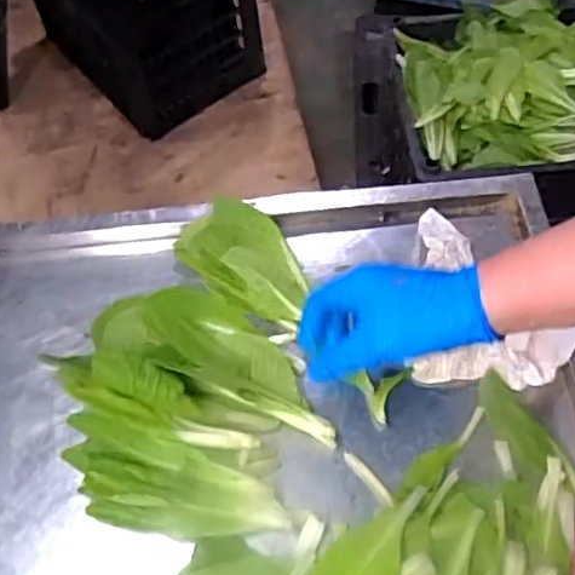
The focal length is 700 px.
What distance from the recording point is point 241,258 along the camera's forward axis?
1.954 ft

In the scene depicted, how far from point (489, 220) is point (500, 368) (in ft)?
0.49

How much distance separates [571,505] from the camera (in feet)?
1.62

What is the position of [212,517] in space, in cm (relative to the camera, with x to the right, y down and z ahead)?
(-5.5, 17.0, 50.5)

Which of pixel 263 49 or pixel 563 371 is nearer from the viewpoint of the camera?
pixel 563 371

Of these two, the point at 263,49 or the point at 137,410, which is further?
the point at 263,49

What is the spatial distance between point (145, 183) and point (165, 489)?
962 millimetres

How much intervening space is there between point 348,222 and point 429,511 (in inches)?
10.52

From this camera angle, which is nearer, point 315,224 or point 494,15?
point 315,224

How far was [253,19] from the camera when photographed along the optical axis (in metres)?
1.46

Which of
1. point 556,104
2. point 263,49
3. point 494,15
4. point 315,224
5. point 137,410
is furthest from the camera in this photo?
point 263,49

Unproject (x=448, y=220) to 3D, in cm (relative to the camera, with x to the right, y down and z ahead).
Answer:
(14.6, -5.8, 63.7)

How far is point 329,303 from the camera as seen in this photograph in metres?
0.50

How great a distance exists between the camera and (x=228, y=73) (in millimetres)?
1510

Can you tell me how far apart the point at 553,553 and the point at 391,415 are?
15.6cm

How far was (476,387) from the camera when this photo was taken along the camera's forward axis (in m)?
0.56

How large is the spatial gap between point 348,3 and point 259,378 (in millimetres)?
1455

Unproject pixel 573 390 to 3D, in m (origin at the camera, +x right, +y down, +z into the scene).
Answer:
(0.229, 0.084, 0.552)

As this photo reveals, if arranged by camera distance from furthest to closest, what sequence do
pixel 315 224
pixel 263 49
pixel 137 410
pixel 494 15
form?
pixel 263 49 → pixel 494 15 → pixel 315 224 → pixel 137 410

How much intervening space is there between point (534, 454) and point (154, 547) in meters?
0.31

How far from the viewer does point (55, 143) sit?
1.47m

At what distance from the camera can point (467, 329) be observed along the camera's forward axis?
1.491 feet

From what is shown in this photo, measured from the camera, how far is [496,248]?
2.068ft
